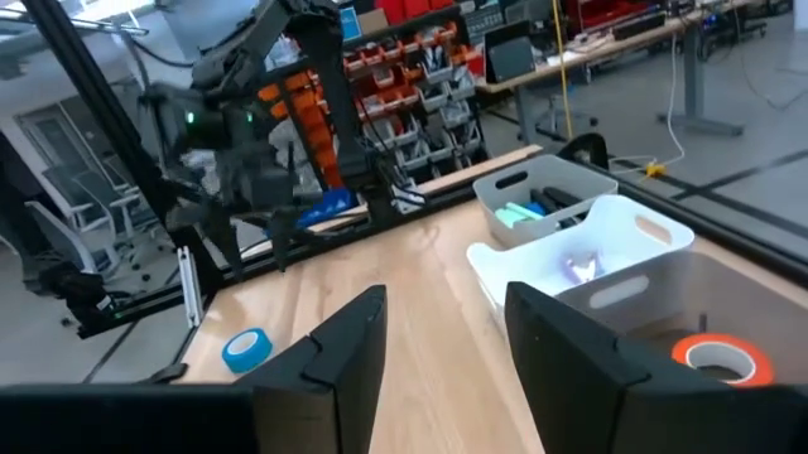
Query: Up or down, going by the wrist camera, to point the end effector at the orange tape roll?
Result: down
Query: Project the fingertip-to-orange tape roll vector onto the approach axis: how long is it?
Result: roughly 17.3 cm
Query: The orange tape roll - right of the hand or not?
Result: yes
